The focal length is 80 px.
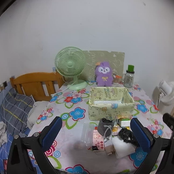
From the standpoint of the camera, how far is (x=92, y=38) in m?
0.624

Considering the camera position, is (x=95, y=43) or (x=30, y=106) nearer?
(x=95, y=43)

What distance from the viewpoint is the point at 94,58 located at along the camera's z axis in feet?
2.301

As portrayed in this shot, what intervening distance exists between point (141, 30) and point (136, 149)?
2.915 ft

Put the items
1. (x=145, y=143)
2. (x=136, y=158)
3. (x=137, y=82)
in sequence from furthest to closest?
(x=137, y=82) → (x=136, y=158) → (x=145, y=143)

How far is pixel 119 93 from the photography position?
446 millimetres

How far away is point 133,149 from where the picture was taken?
0.612 feet

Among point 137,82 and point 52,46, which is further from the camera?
point 137,82

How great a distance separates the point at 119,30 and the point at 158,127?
2.494ft

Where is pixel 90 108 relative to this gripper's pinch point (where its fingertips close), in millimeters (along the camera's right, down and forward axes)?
(-1, 40, 194)

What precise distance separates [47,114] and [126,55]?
767 millimetres

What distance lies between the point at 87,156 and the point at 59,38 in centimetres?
85.1

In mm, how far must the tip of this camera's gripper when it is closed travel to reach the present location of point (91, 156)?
205

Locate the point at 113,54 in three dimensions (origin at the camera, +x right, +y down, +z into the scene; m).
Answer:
(0.229, -0.296, 0.662)

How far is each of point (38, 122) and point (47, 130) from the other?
0.375 meters

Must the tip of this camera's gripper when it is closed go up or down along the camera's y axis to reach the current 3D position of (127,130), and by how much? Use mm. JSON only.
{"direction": "down", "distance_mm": 106}

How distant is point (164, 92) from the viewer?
551 mm

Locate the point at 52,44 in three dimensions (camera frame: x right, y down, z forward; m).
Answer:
(-0.344, -0.410, 0.671)

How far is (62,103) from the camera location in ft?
1.611

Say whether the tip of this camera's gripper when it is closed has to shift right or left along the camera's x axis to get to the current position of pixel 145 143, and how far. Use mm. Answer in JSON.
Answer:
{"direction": "right", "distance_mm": 43}

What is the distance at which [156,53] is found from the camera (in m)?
0.567

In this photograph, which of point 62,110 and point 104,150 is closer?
point 104,150

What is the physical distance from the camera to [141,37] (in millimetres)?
538

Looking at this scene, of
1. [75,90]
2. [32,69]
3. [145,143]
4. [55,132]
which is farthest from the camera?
[32,69]

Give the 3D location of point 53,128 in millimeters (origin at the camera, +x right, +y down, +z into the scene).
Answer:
(-38, 44, 77)

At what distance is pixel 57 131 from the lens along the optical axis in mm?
84

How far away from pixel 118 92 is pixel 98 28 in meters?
0.561
